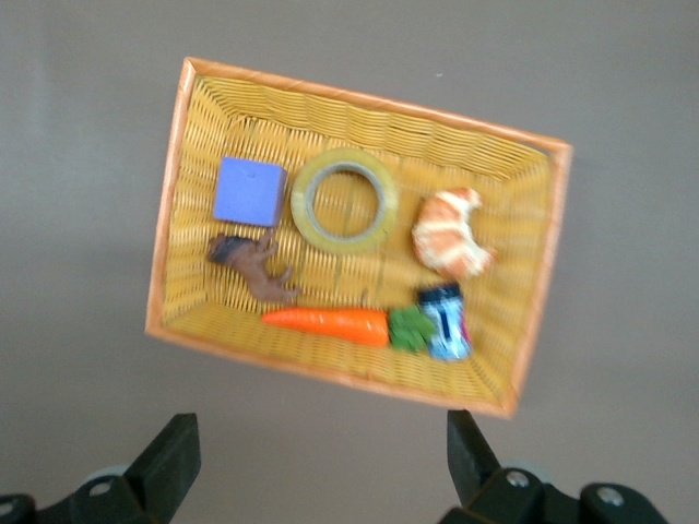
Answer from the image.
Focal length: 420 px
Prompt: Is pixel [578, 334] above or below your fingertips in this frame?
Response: above

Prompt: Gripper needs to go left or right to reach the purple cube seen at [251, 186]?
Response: left

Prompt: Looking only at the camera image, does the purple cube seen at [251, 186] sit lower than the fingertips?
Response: no

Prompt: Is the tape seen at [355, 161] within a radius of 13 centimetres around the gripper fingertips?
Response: no

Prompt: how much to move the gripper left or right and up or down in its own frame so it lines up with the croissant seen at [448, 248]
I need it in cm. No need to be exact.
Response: right: 11 centimetres / up: 4 centimetres

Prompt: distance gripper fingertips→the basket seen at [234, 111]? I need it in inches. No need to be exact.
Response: about 15 inches

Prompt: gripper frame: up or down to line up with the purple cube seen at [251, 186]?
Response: up

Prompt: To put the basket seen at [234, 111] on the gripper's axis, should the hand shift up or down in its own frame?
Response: up

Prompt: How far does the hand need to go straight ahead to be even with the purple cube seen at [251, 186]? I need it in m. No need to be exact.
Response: about 0.27 metres

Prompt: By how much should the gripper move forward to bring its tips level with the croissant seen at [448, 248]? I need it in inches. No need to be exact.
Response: about 11 inches

